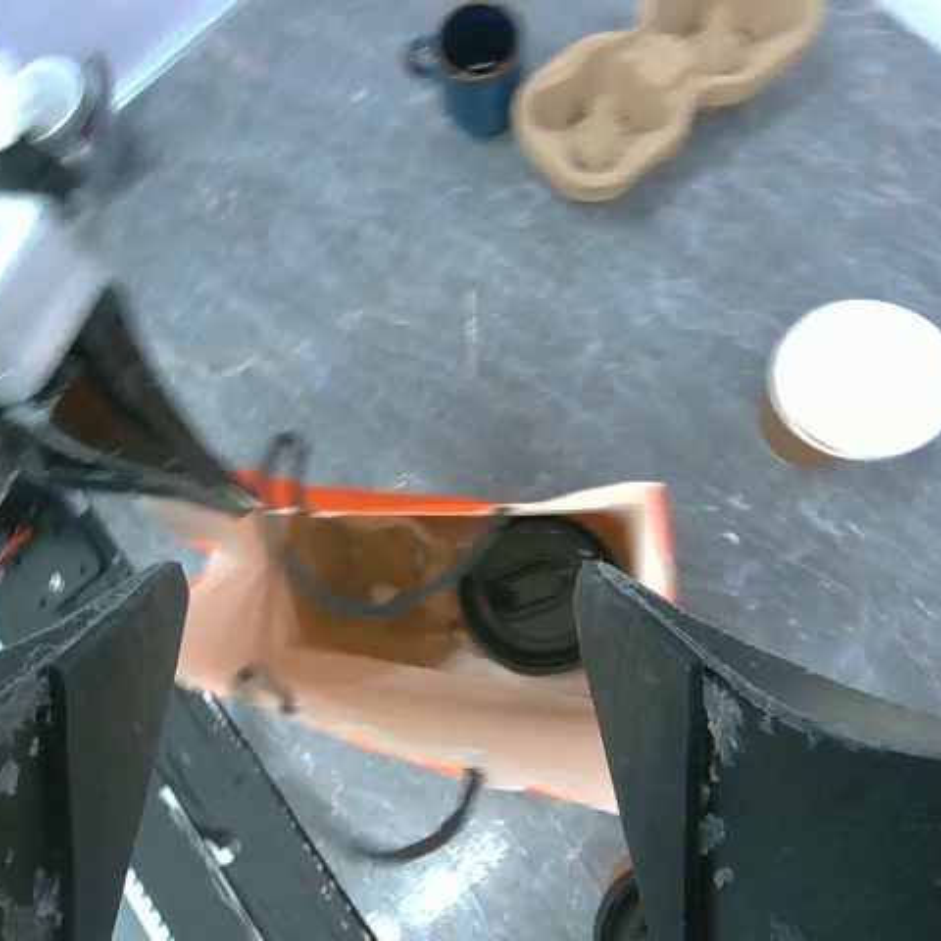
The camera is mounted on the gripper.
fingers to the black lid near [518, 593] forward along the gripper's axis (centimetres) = 13.3
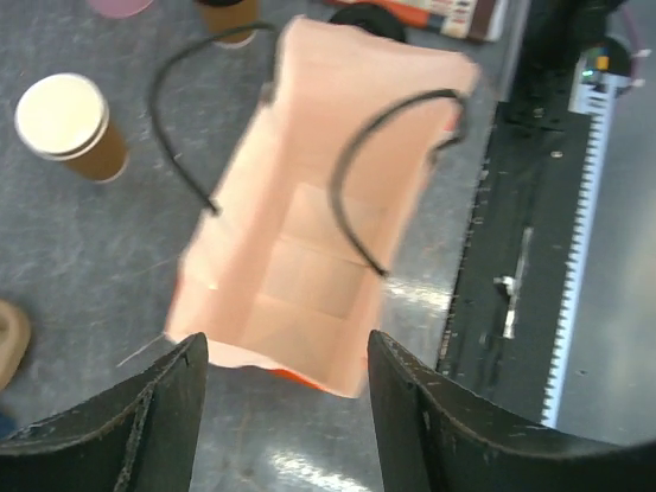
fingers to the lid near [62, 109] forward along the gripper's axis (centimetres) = 35.4
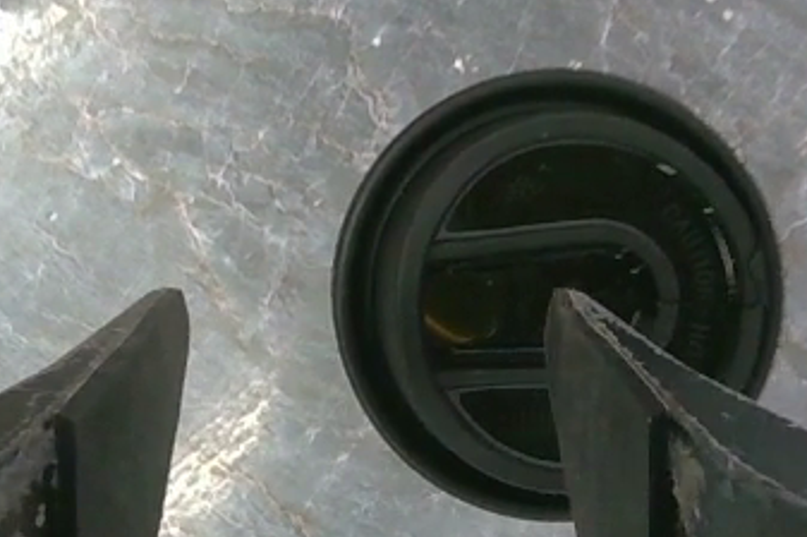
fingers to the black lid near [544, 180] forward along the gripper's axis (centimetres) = 3.2
